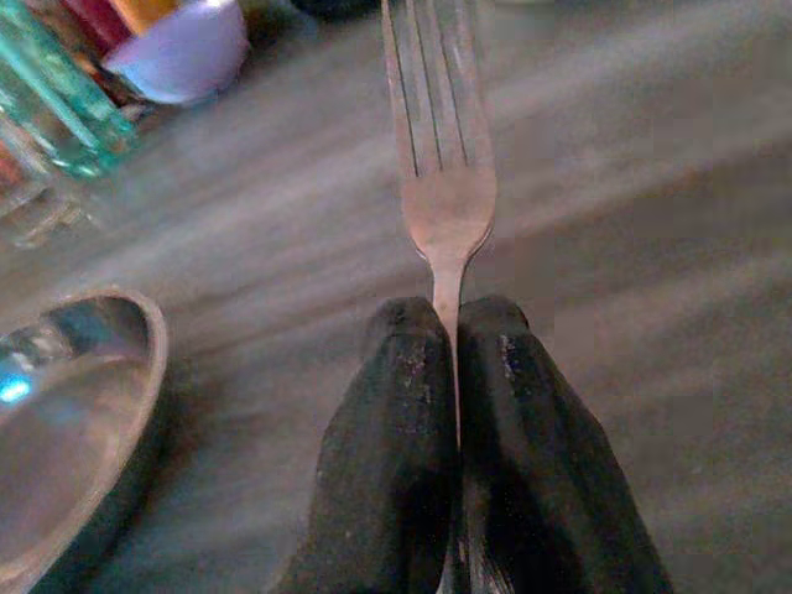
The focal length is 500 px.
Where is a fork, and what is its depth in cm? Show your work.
Location: (449, 188)
Opposite edges: (408, 229), (492, 219)
Size in pixels = sqrt((492 - 408)^2 + (229 - 219)^2) = 85 px
Actual size ≈ 1.9 cm
Distance = focal length * actual size / size in pixels = 500 * 1.9 / 85 = 11.2 cm
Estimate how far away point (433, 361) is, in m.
0.071
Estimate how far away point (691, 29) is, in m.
0.203
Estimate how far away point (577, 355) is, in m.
0.126
